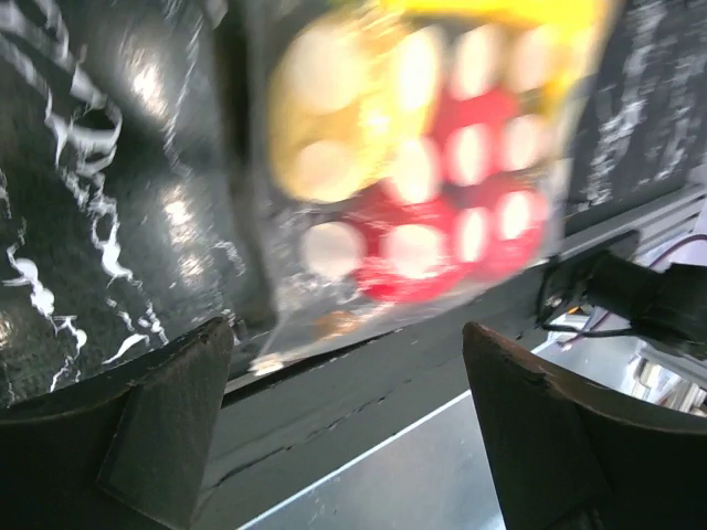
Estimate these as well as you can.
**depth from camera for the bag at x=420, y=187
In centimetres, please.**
Approximately 20.0 centimetres

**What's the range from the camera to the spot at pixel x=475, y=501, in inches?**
Approximately 23.1 inches

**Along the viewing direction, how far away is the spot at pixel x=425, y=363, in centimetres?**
Approximately 38.7 centimetres

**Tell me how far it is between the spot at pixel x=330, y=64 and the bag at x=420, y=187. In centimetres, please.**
Approximately 6.7 centimetres

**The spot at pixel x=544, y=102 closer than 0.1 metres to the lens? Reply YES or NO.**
NO

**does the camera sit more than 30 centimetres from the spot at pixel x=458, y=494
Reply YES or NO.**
YES

